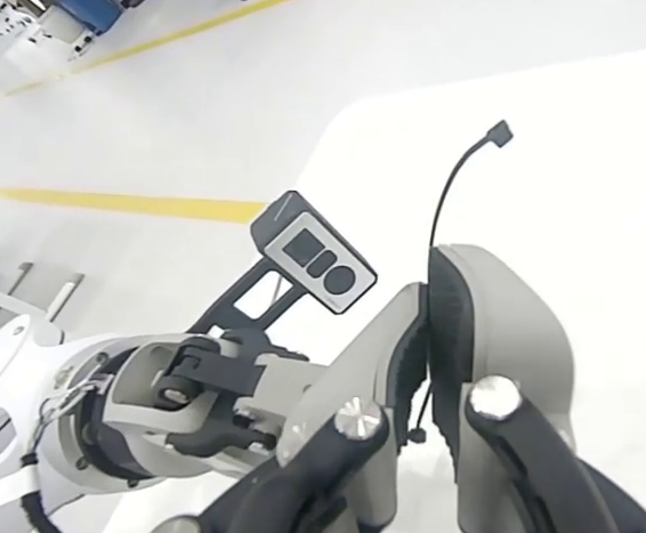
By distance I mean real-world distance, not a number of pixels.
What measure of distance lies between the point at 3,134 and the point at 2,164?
22.97 inches

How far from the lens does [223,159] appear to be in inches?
98.92

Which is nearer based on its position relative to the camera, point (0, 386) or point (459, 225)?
point (0, 386)

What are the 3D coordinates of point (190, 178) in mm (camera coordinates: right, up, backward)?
(-592, 418, -2624)

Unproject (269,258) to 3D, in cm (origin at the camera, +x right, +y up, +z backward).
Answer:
(-2.3, 0.4, -27.4)

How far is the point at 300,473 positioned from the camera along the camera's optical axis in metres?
0.081

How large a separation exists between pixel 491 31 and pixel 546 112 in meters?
1.498

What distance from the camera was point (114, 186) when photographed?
3.171 m

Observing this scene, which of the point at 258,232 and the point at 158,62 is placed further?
the point at 158,62

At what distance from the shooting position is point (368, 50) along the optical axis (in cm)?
219.1

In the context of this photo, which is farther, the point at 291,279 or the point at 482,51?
the point at 482,51

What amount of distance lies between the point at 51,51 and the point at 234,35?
2871mm

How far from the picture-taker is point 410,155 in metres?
0.530

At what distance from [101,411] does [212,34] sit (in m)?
3.724

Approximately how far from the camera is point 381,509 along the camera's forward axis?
88mm

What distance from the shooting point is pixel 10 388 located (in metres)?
0.288

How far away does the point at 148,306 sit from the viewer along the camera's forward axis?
219.9 cm
